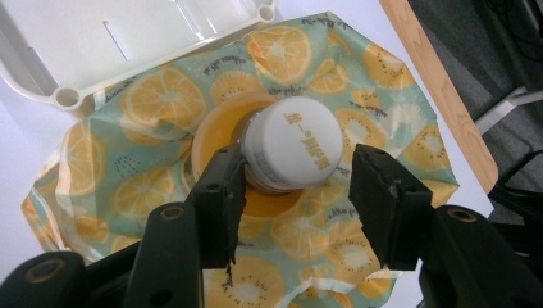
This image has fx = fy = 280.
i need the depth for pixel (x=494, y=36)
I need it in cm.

136.5 centimeters.

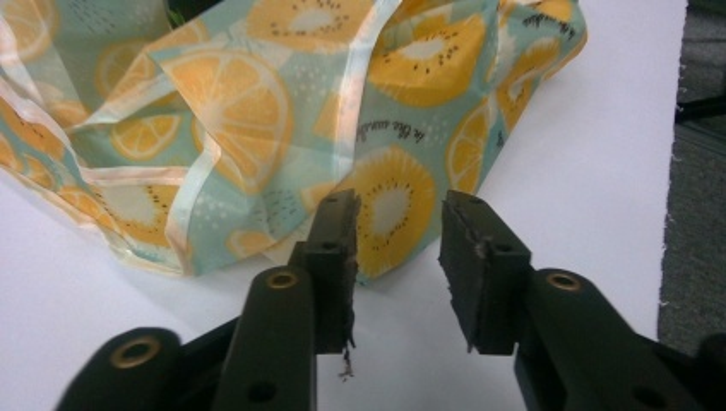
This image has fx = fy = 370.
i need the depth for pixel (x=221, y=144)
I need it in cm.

11.6 centimeters.

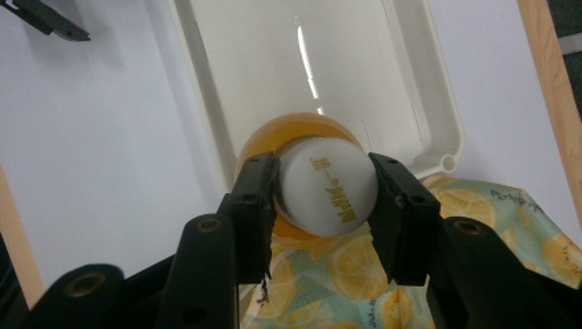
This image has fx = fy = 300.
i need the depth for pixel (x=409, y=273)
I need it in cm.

7.9 centimeters.

